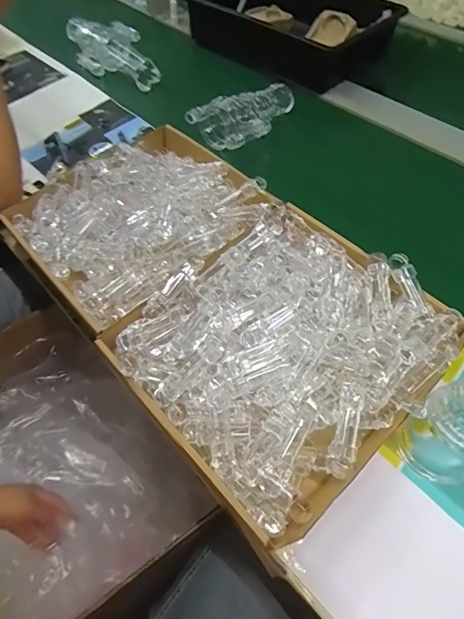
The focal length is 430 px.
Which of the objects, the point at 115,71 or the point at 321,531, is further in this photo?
the point at 115,71

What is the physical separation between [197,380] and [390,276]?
25.5 centimetres

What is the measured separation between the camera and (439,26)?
3.300 feet

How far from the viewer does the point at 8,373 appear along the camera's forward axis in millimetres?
752

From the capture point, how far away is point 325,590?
1.317 feet

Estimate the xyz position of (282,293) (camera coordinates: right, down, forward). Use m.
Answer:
(0.054, -0.019, 0.473)

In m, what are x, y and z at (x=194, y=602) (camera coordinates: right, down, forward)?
(-0.042, 0.320, 0.480)

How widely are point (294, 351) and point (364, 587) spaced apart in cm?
21.8

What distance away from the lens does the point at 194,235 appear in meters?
0.570

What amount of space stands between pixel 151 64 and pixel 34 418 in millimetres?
718

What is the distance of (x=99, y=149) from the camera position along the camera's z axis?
779 millimetres

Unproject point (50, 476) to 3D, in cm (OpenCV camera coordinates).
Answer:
(-27.2, 24.8, 63.5)

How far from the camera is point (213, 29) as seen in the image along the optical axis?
95.3 cm

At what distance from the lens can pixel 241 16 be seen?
0.960 meters

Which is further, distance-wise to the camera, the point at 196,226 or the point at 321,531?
the point at 196,226

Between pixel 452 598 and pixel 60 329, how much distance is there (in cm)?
64.8

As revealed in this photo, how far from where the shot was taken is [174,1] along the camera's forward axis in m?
1.023

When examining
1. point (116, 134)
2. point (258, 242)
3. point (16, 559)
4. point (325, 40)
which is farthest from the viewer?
point (325, 40)

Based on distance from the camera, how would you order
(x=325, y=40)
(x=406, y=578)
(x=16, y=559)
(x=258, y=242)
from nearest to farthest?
(x=406, y=578)
(x=258, y=242)
(x=16, y=559)
(x=325, y=40)

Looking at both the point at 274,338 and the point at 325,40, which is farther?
the point at 325,40

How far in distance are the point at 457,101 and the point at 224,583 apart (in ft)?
3.286

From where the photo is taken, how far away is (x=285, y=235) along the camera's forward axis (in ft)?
1.723

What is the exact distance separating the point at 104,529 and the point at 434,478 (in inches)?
17.75
